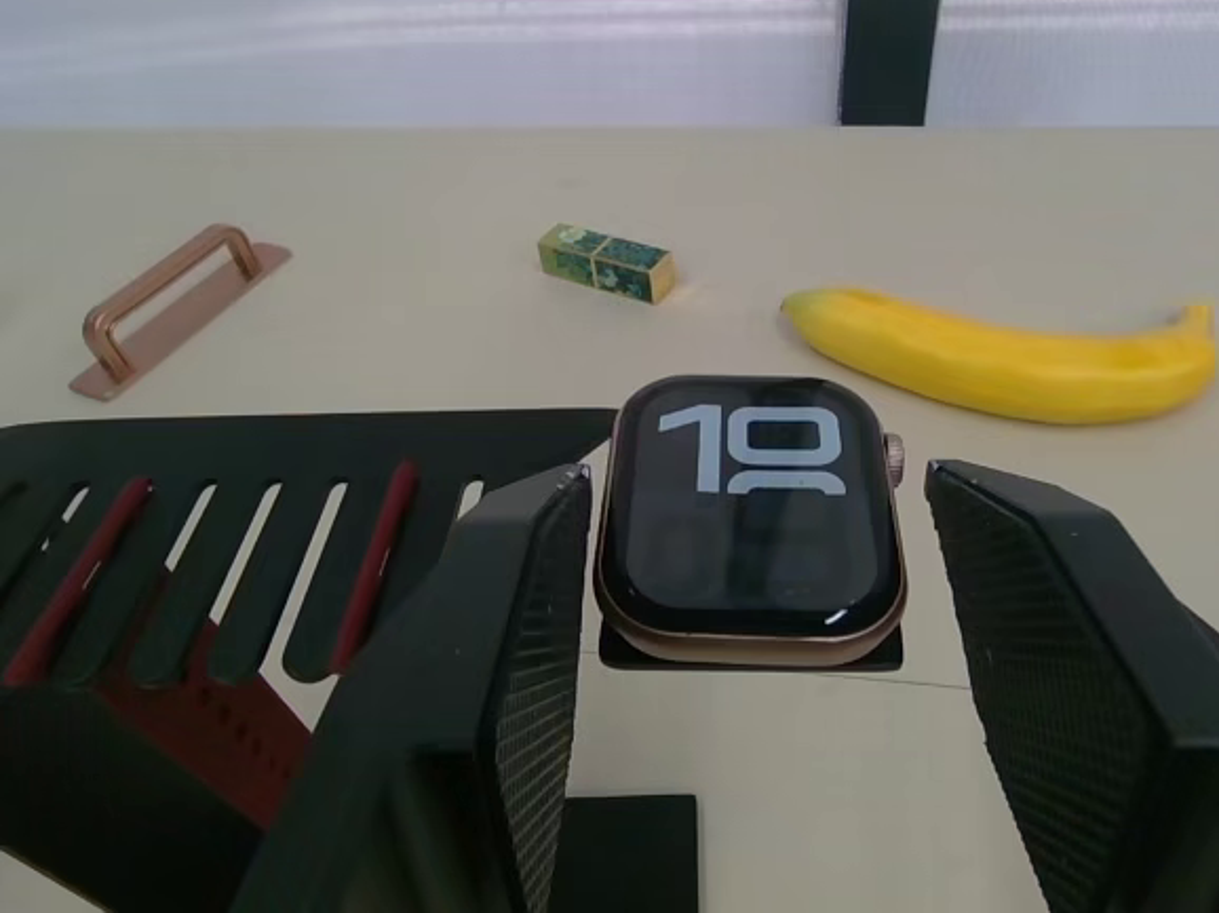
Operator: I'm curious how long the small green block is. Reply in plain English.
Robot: Around 3.0in, longest side.
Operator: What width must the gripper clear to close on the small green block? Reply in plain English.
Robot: Just about 1.1in.
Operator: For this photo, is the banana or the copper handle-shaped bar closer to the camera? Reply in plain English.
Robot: Looks like the banana.
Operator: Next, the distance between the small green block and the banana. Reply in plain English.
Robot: It's about 7.6in.
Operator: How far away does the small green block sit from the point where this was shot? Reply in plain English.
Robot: Maybe 16.6in.
